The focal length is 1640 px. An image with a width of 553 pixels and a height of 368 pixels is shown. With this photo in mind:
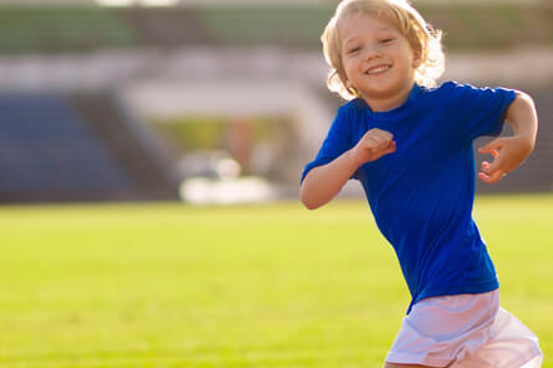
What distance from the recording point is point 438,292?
15.0 feet

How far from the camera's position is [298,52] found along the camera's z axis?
61.8m

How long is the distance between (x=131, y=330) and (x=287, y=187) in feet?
162

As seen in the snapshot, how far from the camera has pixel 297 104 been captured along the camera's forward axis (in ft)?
200

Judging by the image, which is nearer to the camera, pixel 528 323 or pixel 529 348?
pixel 529 348

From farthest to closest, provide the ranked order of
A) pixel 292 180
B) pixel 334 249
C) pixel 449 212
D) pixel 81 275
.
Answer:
pixel 292 180 > pixel 334 249 > pixel 81 275 > pixel 449 212

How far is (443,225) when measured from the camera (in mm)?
4627

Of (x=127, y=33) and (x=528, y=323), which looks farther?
(x=127, y=33)

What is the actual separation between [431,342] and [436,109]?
672mm

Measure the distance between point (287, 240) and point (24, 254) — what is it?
4.79 metres

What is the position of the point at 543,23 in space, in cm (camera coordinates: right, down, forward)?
(1085, -652, 6717)

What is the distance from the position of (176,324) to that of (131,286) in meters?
3.92

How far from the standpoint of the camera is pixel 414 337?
458cm

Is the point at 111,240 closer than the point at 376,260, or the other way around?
the point at 376,260

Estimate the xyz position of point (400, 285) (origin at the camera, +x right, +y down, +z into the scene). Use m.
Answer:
(1.20, 0.99, 15.89)

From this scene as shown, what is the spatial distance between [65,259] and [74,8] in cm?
4402

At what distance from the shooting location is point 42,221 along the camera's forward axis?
34.5 m

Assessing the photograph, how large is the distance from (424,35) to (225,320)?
8.16 meters

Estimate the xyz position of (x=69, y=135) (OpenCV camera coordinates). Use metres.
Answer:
(-6.85, -1.62, 54.15)

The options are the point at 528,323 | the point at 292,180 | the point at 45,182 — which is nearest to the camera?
the point at 528,323

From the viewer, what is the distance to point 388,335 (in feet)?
38.1

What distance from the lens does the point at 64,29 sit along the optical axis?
62.2 m

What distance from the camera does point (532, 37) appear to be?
6600cm
